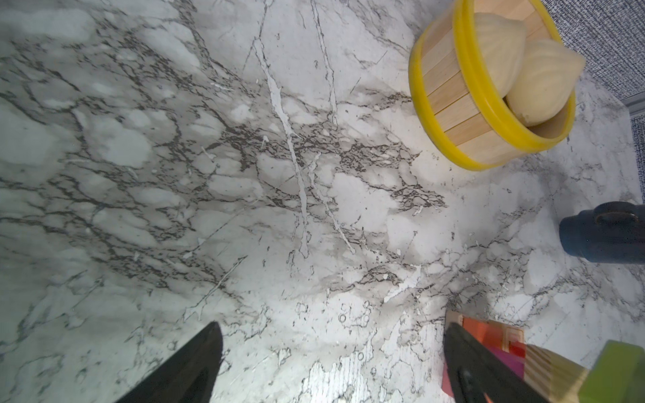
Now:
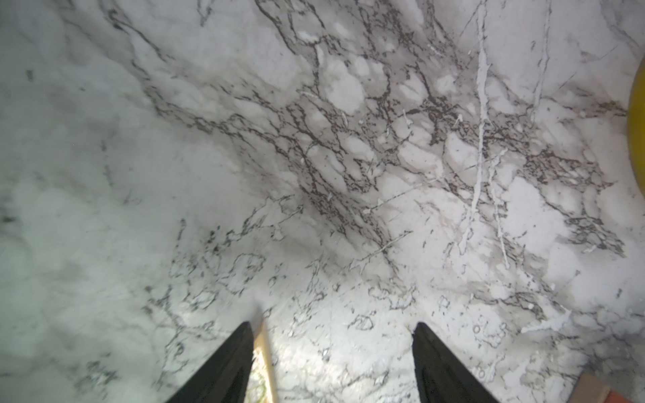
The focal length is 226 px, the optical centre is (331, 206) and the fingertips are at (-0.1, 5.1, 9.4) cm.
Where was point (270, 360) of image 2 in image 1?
out of view
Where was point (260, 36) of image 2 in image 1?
out of view
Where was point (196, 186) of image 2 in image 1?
out of view
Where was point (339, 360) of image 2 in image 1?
out of view
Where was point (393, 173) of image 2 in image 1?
[208, 209]
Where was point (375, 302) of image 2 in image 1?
[226, 340]
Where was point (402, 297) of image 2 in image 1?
[256, 322]
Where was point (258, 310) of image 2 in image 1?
out of view
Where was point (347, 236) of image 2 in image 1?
[171, 288]
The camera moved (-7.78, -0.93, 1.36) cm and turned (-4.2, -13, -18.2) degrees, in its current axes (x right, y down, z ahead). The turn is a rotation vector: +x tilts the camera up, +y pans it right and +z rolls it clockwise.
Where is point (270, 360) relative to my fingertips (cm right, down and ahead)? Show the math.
Match in image 1: out of view, so can't triangulate
Estimated depth ≈ 12.9 cm
Right of the camera ≈ -3.5 cm
Down from the camera ≈ 8.2 cm
From the fingertips = (right, down, depth) - fingertips = (-3.5, 8.2, 12.9) - (-0.1, 5.1, 9.4) = (-3.4, 3.1, 3.5) cm
If I closed now, would that point be between the fingertips? no
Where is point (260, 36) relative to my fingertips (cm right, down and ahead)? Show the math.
Match in image 1: out of view, so can't triangulate
Estimated depth ≈ 12.3 cm
Right of the camera ≈ -3.9 cm
Down from the camera ≈ -8.7 cm
From the fingertips = (right, down, depth) - fingertips = (-3.9, -8.7, 12.3) - (-0.1, 5.1, 9.4) = (-3.8, -13.8, 2.9) cm
If I closed now, would that point be between the fingertips? no
